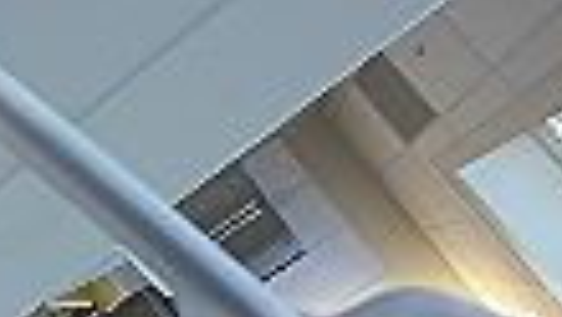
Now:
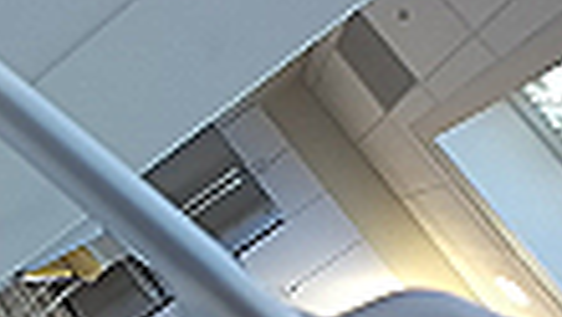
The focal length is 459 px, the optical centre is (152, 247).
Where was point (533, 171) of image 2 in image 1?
[561, 204]
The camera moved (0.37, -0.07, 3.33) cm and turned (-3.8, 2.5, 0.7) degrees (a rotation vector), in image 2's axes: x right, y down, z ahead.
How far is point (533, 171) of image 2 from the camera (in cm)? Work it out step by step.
Match in image 1: (561, 204)
Lens distortion: small
Without the rotation = (561, 204) rotated by (3.8, -2.5, -0.7) degrees = (529, 170)
Parallax in x = 529 - 533 = -4 px, too small to triangulate
Depth ≈ 289.6 cm
